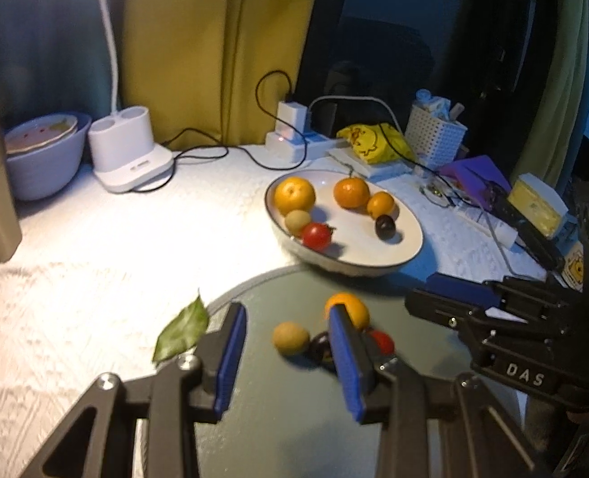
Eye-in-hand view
what is distance between the small tan fruit at (290, 337) and the dark round mat at (287, 448)
[cm] No need to be exact.
About 7 cm.
Checking: how far is the spot at (360, 204) from the spot at (313, 191), in cm? No need to be exact.
About 7 cm.
Between the spot at (360, 204) and the spot at (232, 101), how much farther out is the latter, in cm? No need to be exact.
About 6 cm.
